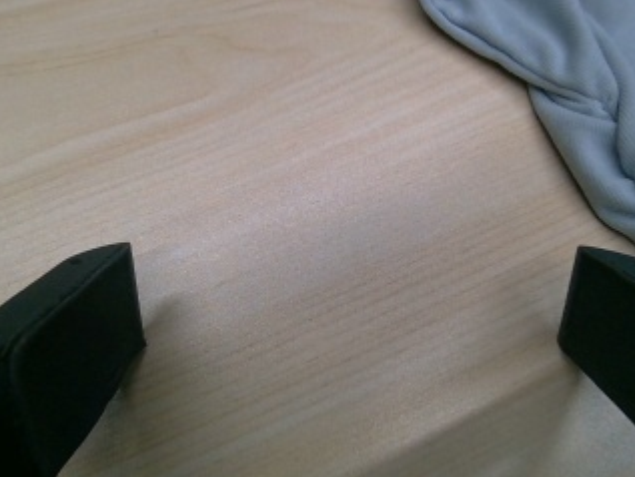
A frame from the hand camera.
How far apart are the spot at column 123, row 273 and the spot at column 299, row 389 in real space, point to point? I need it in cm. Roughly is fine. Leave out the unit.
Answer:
4
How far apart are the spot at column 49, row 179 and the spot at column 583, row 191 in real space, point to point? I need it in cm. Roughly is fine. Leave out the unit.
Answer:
14
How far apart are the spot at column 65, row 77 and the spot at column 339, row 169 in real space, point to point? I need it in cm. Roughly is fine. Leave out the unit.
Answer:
9
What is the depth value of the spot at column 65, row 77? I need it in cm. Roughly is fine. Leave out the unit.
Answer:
13
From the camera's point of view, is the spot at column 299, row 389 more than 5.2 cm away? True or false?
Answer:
true
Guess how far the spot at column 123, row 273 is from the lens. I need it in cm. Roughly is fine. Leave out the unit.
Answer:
8
